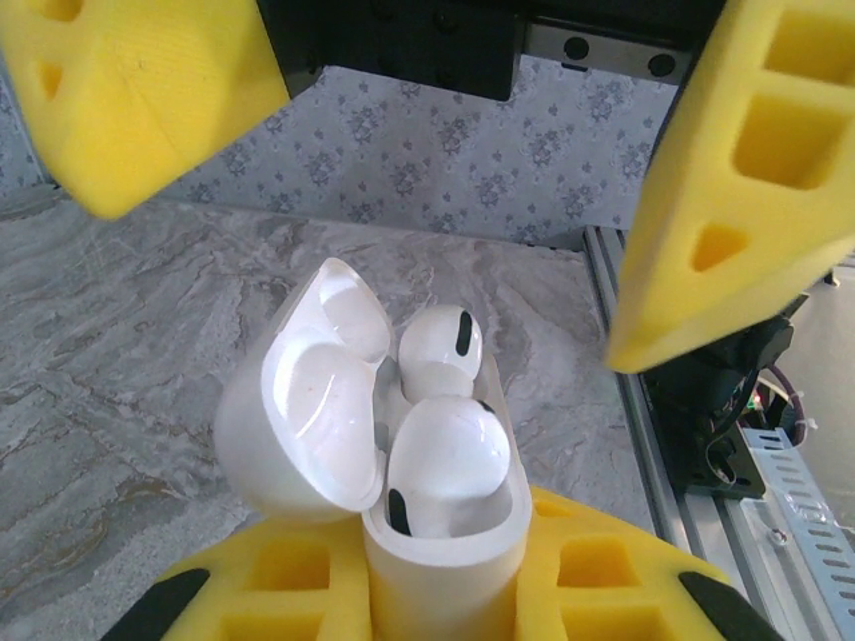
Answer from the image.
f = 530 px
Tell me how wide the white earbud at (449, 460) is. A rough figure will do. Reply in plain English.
Around 15 mm across.
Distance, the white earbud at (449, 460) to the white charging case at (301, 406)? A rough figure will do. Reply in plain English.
I get 19 mm.
